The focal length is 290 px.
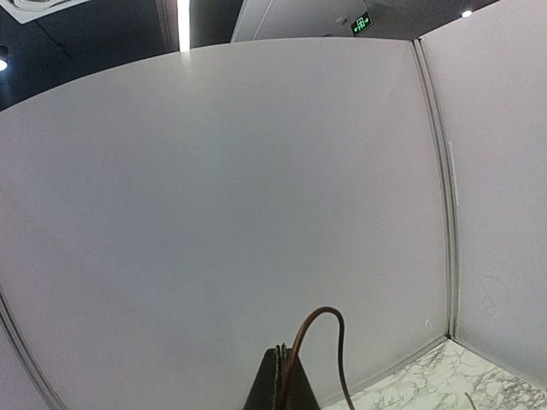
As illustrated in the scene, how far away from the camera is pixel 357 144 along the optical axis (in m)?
0.65

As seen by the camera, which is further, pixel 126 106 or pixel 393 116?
pixel 393 116

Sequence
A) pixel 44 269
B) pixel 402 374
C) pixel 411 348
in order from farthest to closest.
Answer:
pixel 411 348, pixel 402 374, pixel 44 269

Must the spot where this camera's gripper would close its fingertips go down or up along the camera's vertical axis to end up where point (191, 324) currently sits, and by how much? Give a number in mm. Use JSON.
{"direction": "down", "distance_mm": 194}

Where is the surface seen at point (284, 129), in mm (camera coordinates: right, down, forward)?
(12, -173, 598)

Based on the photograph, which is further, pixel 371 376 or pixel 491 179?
pixel 371 376

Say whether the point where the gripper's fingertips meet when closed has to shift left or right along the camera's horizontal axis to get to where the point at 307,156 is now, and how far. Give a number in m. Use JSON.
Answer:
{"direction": "right", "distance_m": 0.061}

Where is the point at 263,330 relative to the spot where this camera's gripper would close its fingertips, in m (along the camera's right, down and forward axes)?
(-0.036, 0.221, 0.532)

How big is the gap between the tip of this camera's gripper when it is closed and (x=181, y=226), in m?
0.50

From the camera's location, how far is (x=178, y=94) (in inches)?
20.81

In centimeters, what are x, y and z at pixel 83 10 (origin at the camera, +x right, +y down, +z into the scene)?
(-195.5, -200.1, 194.0)

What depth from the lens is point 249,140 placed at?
1.904 ft

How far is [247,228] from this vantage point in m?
0.59

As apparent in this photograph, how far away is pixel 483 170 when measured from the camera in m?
0.62

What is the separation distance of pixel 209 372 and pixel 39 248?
480mm

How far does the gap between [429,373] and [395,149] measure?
0.65 metres

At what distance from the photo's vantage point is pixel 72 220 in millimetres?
488

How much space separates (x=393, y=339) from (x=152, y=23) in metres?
3.56

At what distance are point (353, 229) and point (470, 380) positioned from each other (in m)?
0.55

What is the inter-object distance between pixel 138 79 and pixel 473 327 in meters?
1.14

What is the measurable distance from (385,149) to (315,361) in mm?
571

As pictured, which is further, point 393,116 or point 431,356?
point 431,356

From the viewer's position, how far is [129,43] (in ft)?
9.19

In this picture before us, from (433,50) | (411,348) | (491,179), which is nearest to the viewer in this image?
(491,179)

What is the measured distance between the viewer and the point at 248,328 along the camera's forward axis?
61.4 cm

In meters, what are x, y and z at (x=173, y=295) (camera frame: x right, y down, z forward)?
(-0.222, 0.179, 0.562)

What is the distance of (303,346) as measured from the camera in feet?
2.16
